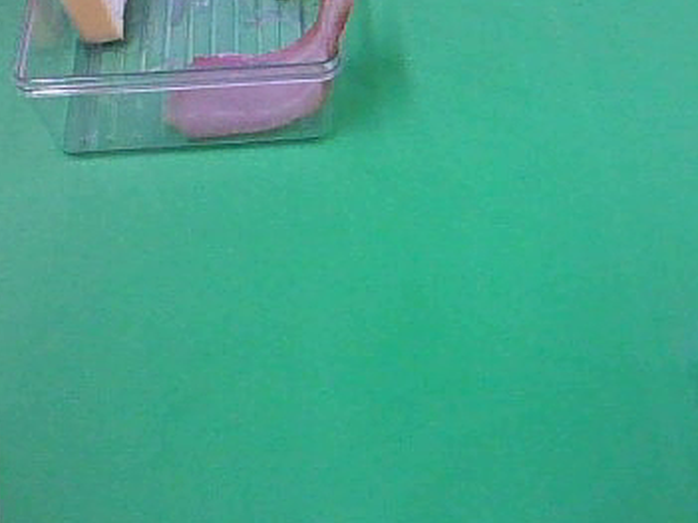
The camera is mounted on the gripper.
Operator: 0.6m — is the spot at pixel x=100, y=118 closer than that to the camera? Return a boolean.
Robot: true
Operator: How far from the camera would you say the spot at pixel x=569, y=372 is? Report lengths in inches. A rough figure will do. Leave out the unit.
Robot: 15
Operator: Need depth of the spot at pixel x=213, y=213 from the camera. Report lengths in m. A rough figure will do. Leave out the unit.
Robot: 0.42
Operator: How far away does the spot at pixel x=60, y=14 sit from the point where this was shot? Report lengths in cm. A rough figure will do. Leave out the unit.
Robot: 46
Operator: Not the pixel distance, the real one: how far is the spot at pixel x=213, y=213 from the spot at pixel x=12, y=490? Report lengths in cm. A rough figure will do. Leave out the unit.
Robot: 13
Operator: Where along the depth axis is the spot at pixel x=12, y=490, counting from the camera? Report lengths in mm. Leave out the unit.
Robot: 355
